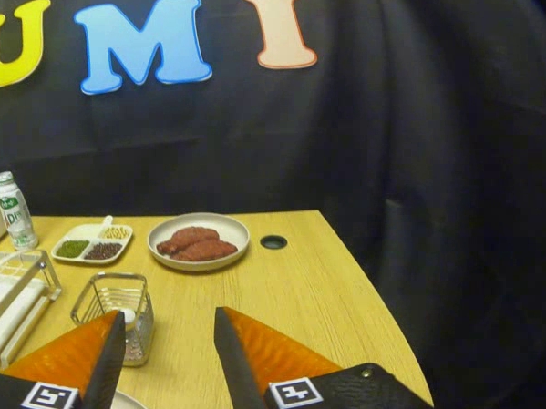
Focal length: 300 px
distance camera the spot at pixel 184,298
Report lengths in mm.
The camera is 426 millimetres from the spot at pixel 184,298.
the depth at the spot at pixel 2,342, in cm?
Its depth is about 22.7 centimetres.
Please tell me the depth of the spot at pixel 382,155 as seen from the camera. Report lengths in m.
0.821 metres from the camera.
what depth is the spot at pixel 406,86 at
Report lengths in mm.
Its depth is about 705 millimetres.
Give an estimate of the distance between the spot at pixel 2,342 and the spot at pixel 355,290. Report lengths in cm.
53.7 centimetres
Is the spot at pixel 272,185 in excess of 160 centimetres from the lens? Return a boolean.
false
